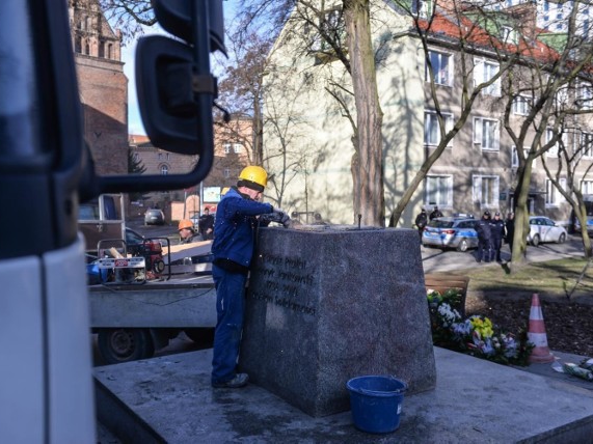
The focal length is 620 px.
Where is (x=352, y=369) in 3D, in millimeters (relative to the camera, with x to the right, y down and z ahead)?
(424, 1117, 4673)

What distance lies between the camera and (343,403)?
464 cm

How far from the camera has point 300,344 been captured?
471 cm

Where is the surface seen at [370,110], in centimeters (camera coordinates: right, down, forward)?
(135, -205, 1134)

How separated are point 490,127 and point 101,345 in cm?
3118

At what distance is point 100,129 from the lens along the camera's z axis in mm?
5683

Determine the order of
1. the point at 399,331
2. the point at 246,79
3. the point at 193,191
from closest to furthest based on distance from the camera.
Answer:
the point at 399,331 → the point at 246,79 → the point at 193,191

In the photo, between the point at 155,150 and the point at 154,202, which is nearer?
the point at 155,150

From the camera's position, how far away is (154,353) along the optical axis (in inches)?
313

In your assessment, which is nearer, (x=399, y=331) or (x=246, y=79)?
(x=399, y=331)

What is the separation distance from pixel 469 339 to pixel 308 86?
64.0 ft

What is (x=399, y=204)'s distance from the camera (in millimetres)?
14673

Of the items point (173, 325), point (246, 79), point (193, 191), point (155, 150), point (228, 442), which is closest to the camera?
point (155, 150)

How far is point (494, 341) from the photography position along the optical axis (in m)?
6.76

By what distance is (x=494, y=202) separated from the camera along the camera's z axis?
1399 inches

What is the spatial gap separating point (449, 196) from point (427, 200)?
5.50 ft

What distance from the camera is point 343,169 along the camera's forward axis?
32.9m

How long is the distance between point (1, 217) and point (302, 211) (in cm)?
3398

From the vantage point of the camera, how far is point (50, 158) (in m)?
1.51

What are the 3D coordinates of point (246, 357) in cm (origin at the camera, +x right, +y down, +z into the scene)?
(-44, 120, 548)

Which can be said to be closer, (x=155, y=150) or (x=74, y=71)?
(x=74, y=71)

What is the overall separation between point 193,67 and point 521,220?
57.8 feet

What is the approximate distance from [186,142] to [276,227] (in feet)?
11.4
